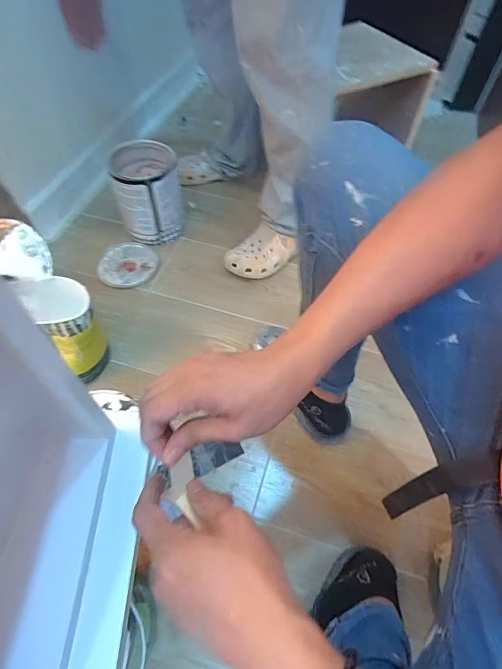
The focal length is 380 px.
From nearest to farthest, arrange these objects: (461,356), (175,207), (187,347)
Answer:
1. (461,356)
2. (187,347)
3. (175,207)

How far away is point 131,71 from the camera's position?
3.800 feet

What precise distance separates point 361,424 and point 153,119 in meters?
1.297

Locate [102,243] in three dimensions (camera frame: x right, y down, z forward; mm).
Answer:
(-395, -243, 1014)

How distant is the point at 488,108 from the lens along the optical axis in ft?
4.754

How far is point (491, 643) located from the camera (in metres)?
0.283

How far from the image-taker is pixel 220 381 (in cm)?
29.0

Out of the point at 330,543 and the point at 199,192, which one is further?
the point at 199,192

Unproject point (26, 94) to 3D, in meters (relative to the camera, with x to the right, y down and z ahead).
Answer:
(-0.740, -0.793, 1.255)

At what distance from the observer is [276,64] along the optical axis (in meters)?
0.692

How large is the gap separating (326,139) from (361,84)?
2.165 ft

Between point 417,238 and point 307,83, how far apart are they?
0.563 meters

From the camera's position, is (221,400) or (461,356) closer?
(221,400)

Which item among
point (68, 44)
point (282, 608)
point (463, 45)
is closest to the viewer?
point (282, 608)

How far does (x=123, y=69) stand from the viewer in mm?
1150

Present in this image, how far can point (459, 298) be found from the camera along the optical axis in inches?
14.41

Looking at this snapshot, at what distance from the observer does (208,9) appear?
2.784 feet

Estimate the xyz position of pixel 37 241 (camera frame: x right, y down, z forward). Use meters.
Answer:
(-0.365, -0.159, 0.652)

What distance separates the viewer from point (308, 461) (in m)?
0.712

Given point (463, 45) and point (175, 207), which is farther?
point (463, 45)

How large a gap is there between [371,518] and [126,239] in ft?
2.804

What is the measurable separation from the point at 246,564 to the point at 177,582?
4.7cm

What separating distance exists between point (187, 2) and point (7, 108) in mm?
838
